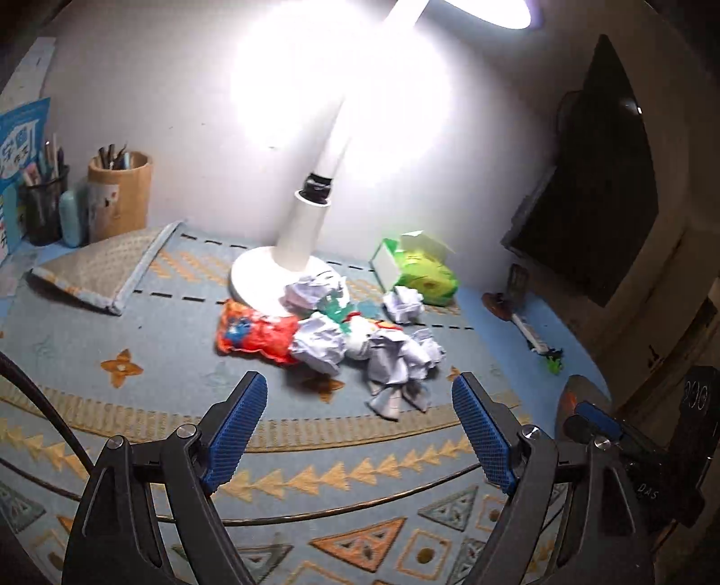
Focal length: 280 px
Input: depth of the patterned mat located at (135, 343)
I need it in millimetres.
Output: 197 mm
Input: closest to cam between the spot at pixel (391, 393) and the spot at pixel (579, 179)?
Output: the spot at pixel (391, 393)
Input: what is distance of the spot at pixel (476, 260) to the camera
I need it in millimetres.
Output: 572 mm
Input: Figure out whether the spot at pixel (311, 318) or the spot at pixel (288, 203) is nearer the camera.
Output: the spot at pixel (311, 318)
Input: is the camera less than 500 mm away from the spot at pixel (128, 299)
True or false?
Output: true
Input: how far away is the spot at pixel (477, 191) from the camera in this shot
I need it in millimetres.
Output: 450 mm
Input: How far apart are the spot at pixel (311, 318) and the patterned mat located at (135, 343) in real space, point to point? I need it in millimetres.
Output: 177 mm
